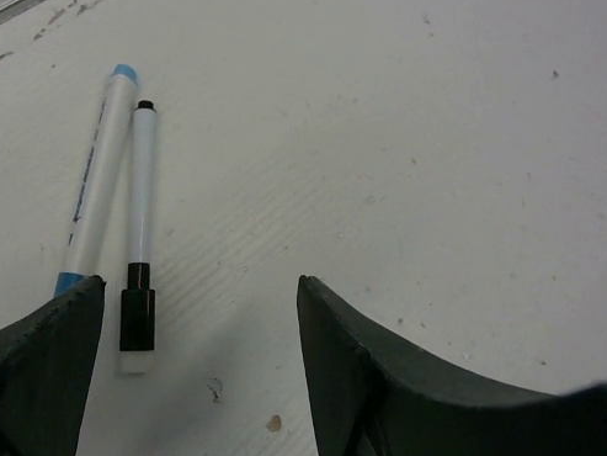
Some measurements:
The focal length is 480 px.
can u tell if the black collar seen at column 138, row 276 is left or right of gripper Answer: Left
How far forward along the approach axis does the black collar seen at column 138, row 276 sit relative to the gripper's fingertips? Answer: Approx. 0.9 inches
